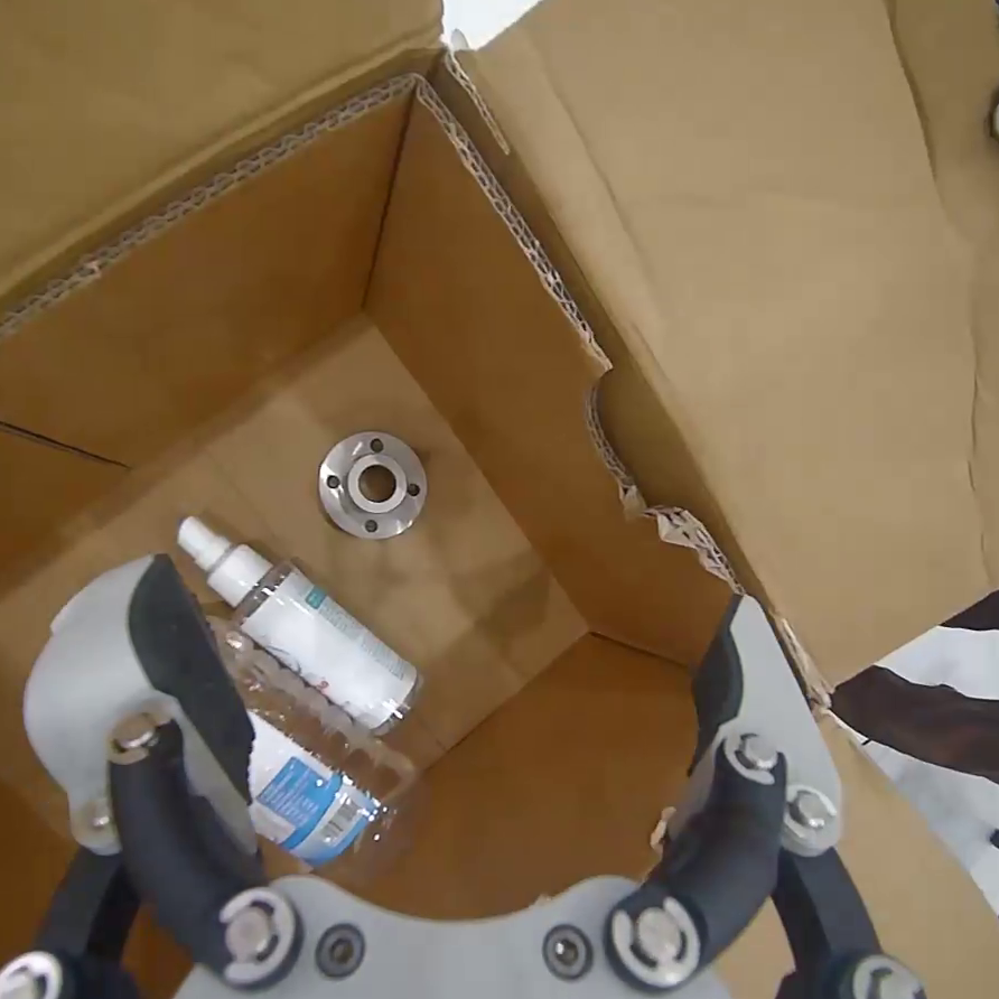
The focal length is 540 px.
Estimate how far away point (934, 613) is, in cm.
18.7
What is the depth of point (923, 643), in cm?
123.7
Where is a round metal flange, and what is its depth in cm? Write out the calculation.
Position in the image: (372, 476)
Edge pixels: (318, 485), (427, 485)
Size in the image = 427 − 318 = 109 px
Physical size ≈ 5.7 cm
Distance from the camera = focal length × physical size / size in the image = 540 × 5.7 / 109 = 28.2 cm
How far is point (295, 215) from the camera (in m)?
0.155
